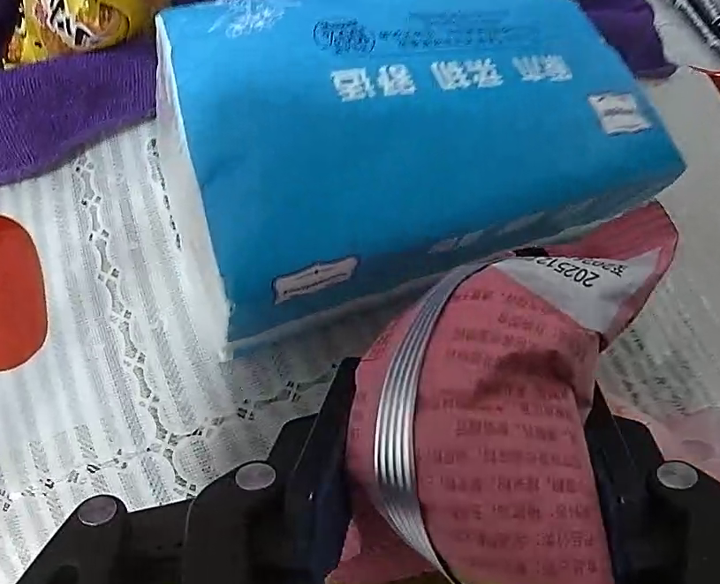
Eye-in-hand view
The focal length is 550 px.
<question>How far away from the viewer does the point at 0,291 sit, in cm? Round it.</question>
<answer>14 centimetres</answer>
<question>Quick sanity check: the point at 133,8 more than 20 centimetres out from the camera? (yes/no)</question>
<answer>No</answer>
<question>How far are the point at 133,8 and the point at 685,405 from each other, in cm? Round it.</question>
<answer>23 centimetres</answer>
